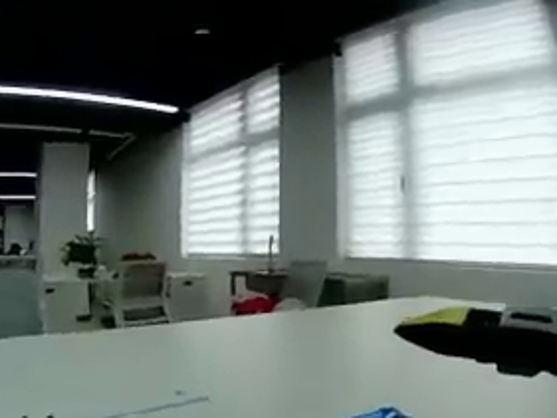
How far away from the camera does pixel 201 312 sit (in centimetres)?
346.9

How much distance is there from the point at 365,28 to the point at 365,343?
2.781m

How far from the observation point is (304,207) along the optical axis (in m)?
3.344

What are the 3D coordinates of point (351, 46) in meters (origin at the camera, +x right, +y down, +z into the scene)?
(0.570, -1.305, 3.137)

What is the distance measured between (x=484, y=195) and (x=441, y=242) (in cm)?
40.9

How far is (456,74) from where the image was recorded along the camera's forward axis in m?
2.431

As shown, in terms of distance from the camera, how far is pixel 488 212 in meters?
2.213

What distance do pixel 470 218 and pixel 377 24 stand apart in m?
1.644

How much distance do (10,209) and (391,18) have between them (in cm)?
517.7

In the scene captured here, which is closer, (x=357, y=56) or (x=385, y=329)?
(x=385, y=329)

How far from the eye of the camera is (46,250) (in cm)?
495.4

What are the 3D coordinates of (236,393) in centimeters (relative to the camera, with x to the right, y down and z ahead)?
(-6.1, 26.5, 56.7)

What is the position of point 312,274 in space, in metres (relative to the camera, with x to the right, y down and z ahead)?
(0.204, 0.395, 2.530)

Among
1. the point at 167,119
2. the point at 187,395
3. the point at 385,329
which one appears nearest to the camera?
the point at 187,395

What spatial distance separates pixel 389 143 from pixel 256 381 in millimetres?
2431

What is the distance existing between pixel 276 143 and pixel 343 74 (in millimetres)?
930

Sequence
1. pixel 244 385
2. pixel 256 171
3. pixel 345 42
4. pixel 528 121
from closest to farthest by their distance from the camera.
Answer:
pixel 244 385 → pixel 528 121 → pixel 345 42 → pixel 256 171

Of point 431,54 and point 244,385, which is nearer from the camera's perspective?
point 244,385

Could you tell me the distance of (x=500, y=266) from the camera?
6.910ft

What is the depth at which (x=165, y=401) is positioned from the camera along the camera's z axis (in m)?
0.523

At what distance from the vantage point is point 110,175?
617.8cm

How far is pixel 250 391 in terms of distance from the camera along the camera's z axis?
0.582 meters

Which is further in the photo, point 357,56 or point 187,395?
point 357,56
